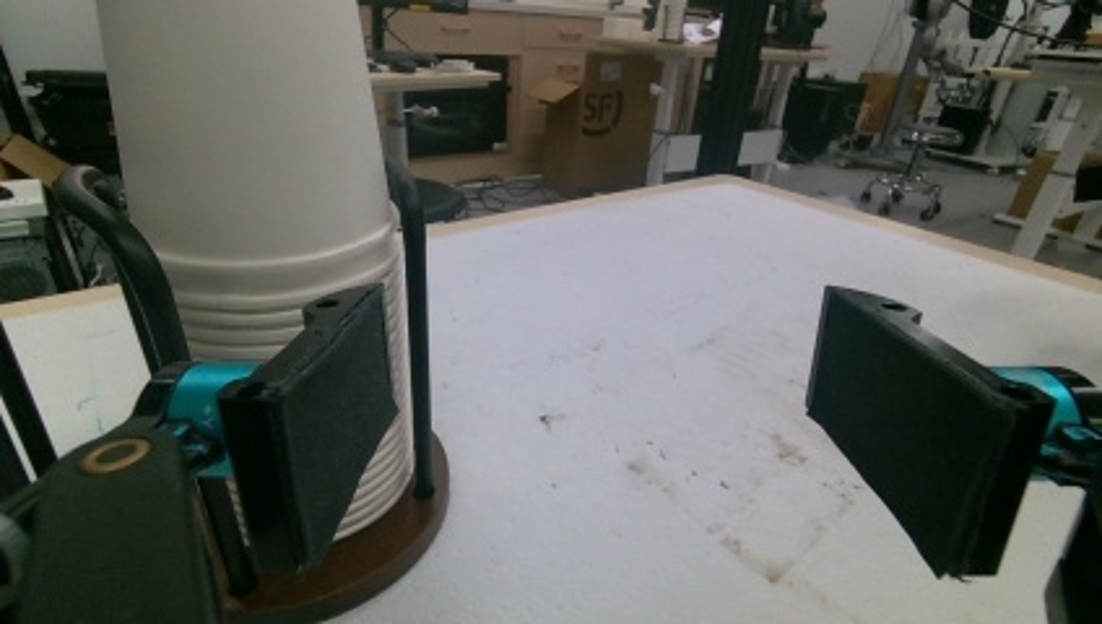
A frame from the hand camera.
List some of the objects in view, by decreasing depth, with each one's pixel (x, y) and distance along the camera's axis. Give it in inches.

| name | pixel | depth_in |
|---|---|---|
| cardboard box | [879, 87] | 171.4 |
| wooden cabinet | [536, 48] | 110.3 |
| cardboard box | [1025, 193] | 108.0 |
| cardboard box | [599, 128] | 104.0 |
| white desk | [671, 152] | 91.6 |
| white desk | [393, 87] | 57.0 |
| white desk | [622, 422] | 11.0 |

